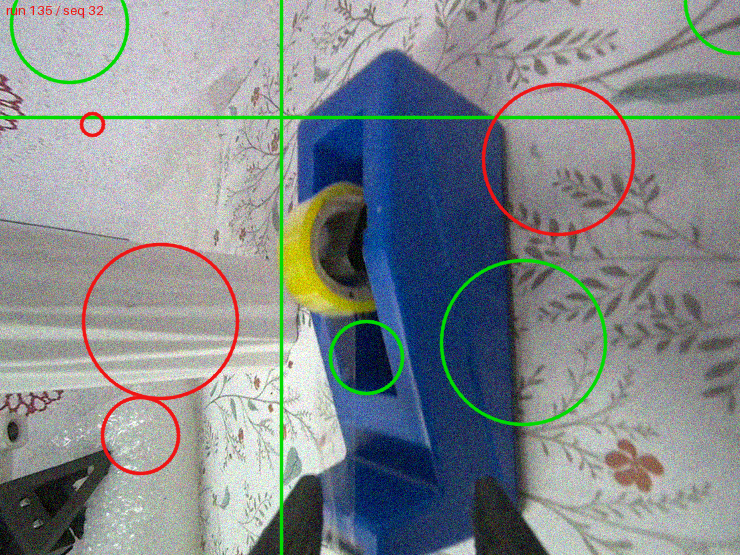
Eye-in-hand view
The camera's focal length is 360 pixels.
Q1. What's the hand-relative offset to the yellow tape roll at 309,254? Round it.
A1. 1 inch left, 2 inches up and 2 inches forward to get there.

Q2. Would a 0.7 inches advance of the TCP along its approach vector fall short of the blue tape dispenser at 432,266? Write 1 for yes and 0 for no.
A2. 1

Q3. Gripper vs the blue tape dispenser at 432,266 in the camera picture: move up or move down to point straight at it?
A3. Up.

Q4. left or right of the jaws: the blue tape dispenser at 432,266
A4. Easy: right.

